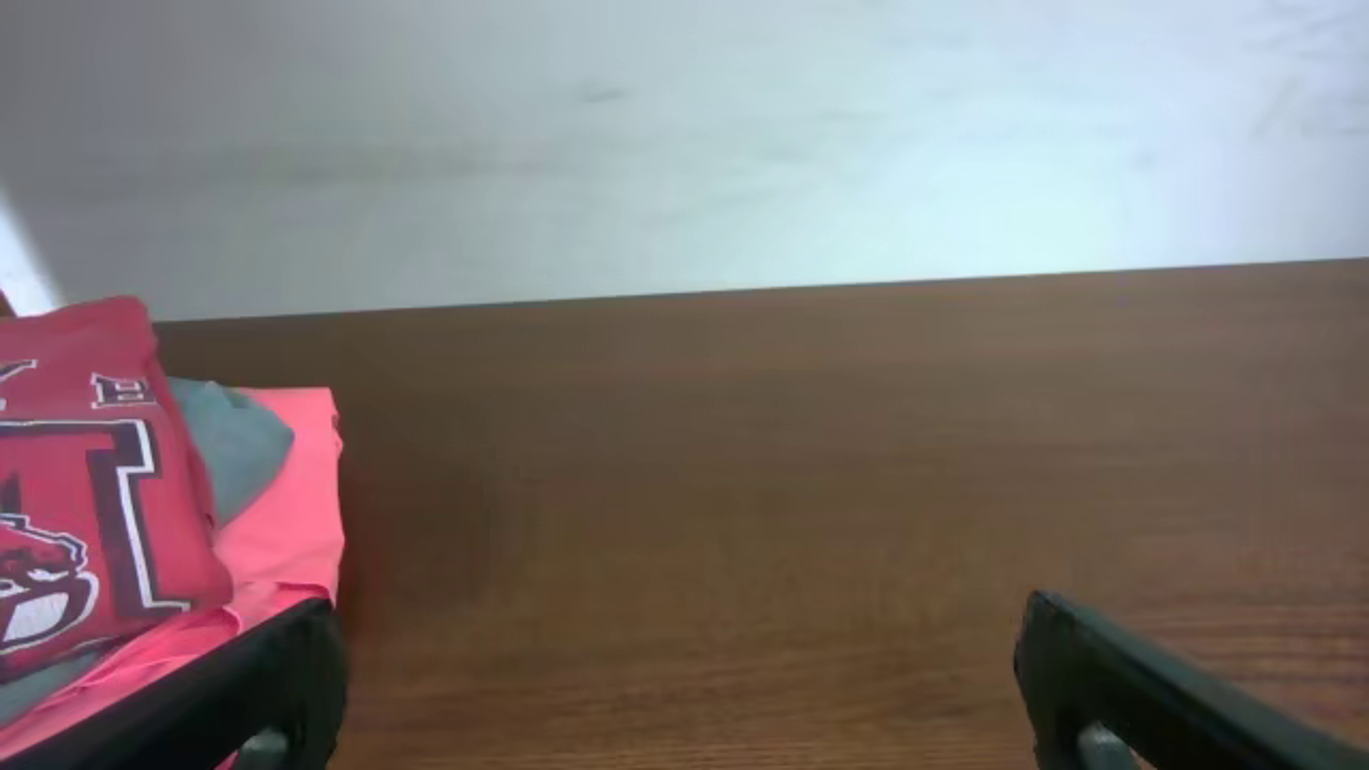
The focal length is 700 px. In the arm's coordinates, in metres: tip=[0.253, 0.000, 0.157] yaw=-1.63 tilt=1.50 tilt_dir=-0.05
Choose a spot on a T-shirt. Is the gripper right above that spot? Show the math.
T-shirt: pixel (112, 565)
Spot straight below the gripper: below the picture
Offset right in the picture ~ -0.170 m
Offset up in the picture ~ 0.081 m
Picture right, in the arm's axes = (cos(yaw), sin(yaw)) = (cos(-1.63), sin(-1.63)) = (-0.059, -0.998)
Picture up, in the arm's axes = (-sin(yaw), cos(yaw)) = (0.998, -0.059)
Move = offset right * picture right + offset up * picture up = -0.170 * (-0.059, -0.998) + 0.081 * (0.998, -0.059) = (0.091, 0.165) m
New position = tip + move = (0.253, 0.000) + (0.091, 0.165) = (0.344, 0.165) m
Distance to move = sqrt(0.091**2 + 0.165**2) = 0.188 m
Lined up (within 0.02 m)? 0.188 >= 0.02, so no
